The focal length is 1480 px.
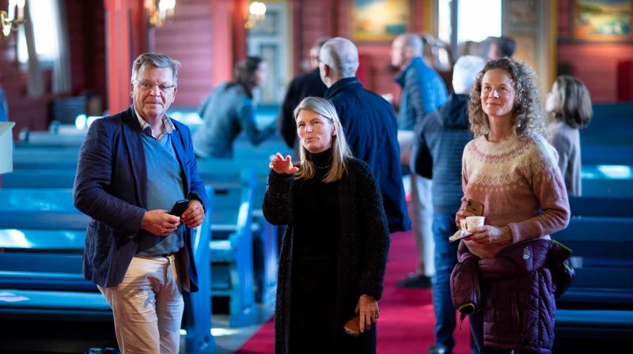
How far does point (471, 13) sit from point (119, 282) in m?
30.1

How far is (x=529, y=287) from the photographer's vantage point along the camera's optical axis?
17.9 ft

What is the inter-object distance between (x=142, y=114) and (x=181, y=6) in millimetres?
23617

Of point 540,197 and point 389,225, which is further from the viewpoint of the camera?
point 389,225

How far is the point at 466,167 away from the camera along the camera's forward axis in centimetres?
583

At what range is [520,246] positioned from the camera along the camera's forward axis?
5.47m

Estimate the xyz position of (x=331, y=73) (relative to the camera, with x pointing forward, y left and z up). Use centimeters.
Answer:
(769, -8, 54)

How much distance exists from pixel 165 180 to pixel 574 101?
3674 mm

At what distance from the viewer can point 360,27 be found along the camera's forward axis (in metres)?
34.3

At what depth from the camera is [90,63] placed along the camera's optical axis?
3147cm

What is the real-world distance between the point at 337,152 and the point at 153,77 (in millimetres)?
744

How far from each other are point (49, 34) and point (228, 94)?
17.3 meters

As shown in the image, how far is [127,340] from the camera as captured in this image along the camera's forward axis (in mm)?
5693

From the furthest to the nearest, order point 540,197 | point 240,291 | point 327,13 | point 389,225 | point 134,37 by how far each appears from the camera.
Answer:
point 327,13 > point 134,37 > point 240,291 > point 389,225 > point 540,197

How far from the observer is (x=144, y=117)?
5.61 meters

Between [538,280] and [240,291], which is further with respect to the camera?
[240,291]

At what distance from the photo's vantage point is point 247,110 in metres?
11.2

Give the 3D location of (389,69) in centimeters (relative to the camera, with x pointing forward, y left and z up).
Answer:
(3290, -163, 238)

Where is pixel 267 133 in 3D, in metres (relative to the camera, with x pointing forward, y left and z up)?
(10.97, 0.37, 0.33)

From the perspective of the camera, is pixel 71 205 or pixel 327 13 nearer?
pixel 71 205

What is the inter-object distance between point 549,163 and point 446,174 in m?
2.08

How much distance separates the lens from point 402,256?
43.5 ft

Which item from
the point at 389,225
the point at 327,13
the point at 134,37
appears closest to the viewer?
the point at 389,225
